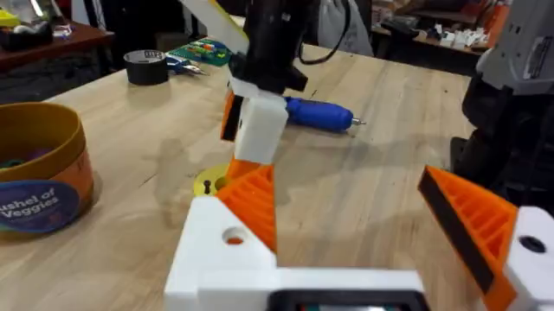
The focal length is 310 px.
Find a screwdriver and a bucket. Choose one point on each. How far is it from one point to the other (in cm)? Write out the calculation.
Screwdriver: pixel (318, 115), depth ≈ 54.5 cm
Bucket: pixel (47, 184), depth ≈ 30.6 cm
Difference in the image plane ≈ 31.2 cm
Depth difference = 54.5 - 30.6 = 23.9 cm
Straight-line distance = √(difference in the image plane² + depth difference²) = √(31.2² + 23.9²) = 39.3 cm
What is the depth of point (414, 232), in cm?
38.2
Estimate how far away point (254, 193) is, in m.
0.168
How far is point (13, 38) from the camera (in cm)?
117.2
